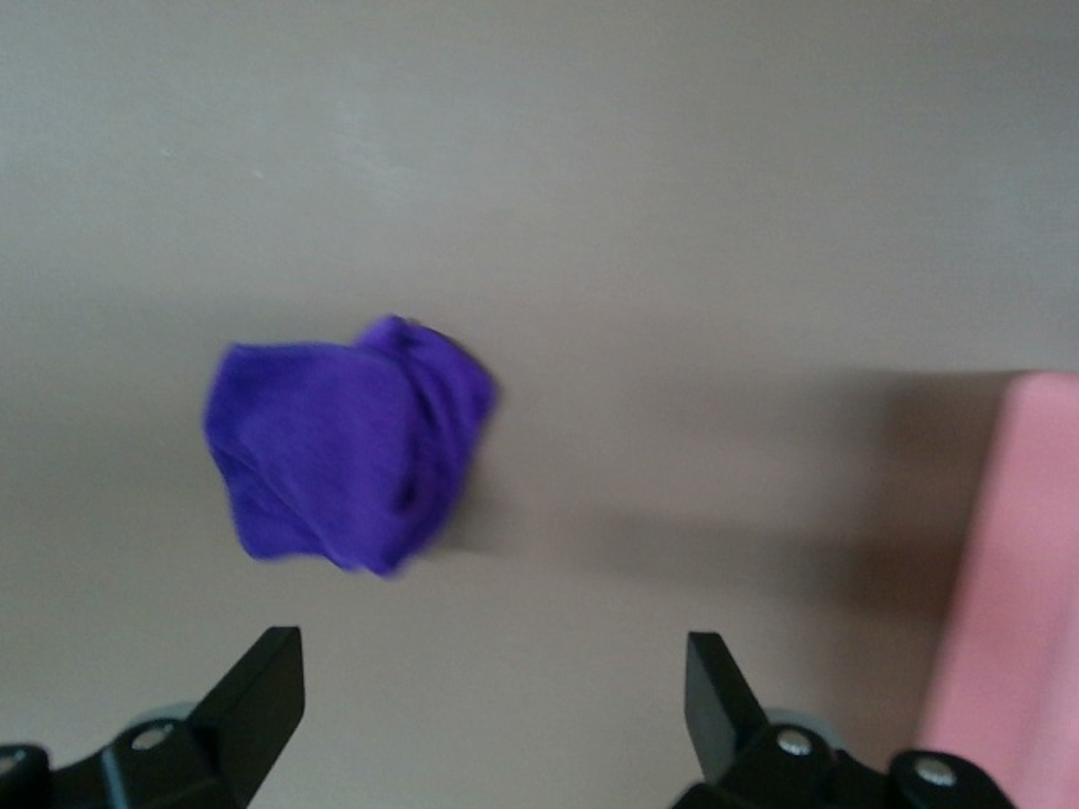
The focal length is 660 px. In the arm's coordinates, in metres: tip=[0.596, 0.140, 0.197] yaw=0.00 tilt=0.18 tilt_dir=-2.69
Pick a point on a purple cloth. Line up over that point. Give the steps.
Purple cloth: pixel (343, 445)
Going straight down, the gripper lands at: (580, 445)
Offset right in the image ≈ -0.111 m
Offset up in the image ≈ 0.010 m
Image right, in the arm's axes = (cos(yaw), sin(yaw)) = (cos(0.00), sin(0.00)) = (1.000, 0.000)
Image up, in the arm's axes = (-sin(yaw), cos(yaw)) = (0.000, 1.000)
Move = offset right * image right + offset up * image up = -0.111 * (1.000, 0.000) + 0.010 * (0.000, 1.000) = (-0.111, 0.010) m
New position = tip + move = (0.596, 0.140) + (-0.111, 0.010) = (0.485, 0.150) m
Length of the move = sqrt((-0.111)^2 + 0.010^2) = 0.111 m
Lined up to begin with (within 0.02 m)? 0.111 >= 0.02, so no
